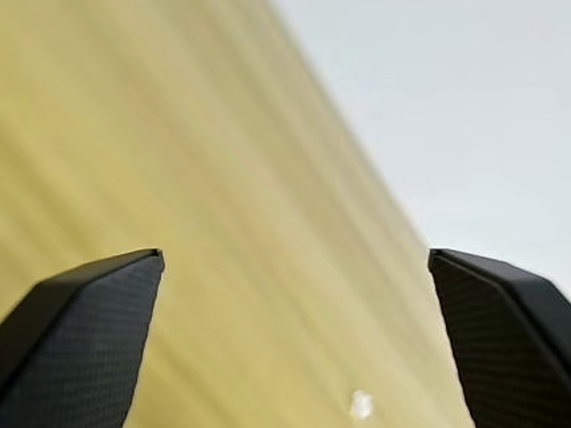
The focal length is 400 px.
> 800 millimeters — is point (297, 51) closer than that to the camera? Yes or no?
yes
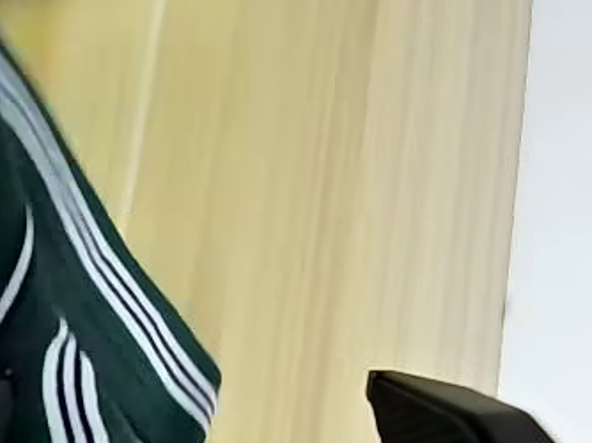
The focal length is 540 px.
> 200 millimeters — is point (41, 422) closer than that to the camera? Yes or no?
yes
